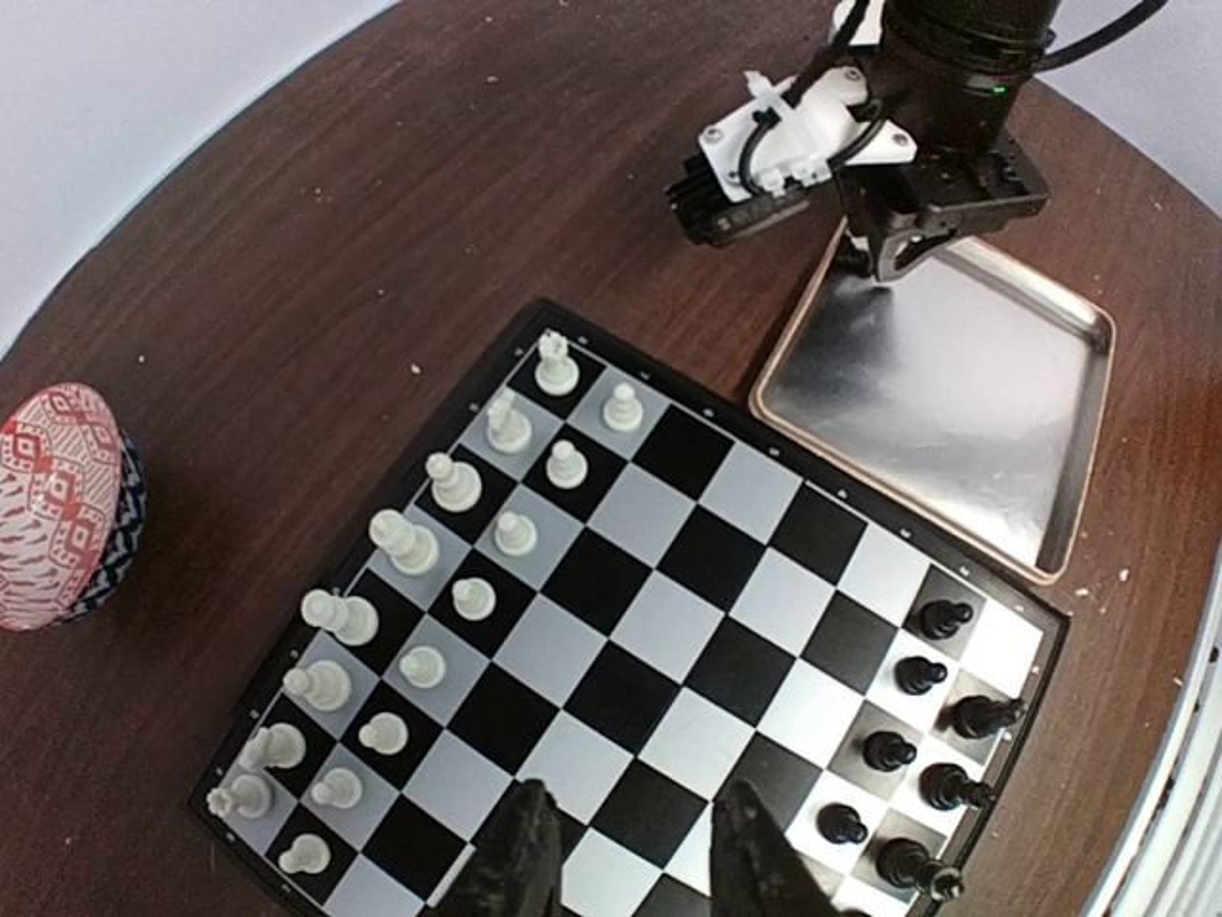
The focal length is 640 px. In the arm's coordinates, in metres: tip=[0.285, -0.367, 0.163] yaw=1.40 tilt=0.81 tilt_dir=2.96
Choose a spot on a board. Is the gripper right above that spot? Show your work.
Board: at (701, 629)
Going straight down, the gripper lands at: (631, 762)
Offset right in the picture ~ 0.026 m
Offset up in the picture ~ 0.050 m
Picture right, in the arm's axes = (cos(yaw), sin(yaw)) = (cos(1.40), sin(1.40)) = (0.170, 0.985)
Picture up, in the arm's axes = (-sin(yaw), cos(yaw)) = (-0.985, 0.170)
Move = offset right * picture right + offset up * picture up = 0.026 * (0.170, 0.985) + 0.050 * (-0.985, 0.170) = (-0.045, 0.034) m
Goal = tip + move = (0.285, -0.367) + (-0.045, 0.034) = (0.240, -0.333) m
Length of the move = sqrt((-0.045)**2 + 0.034**2) = 0.056 m
Lined up (within 0.02 m)? 0.056 >= 0.02, so no
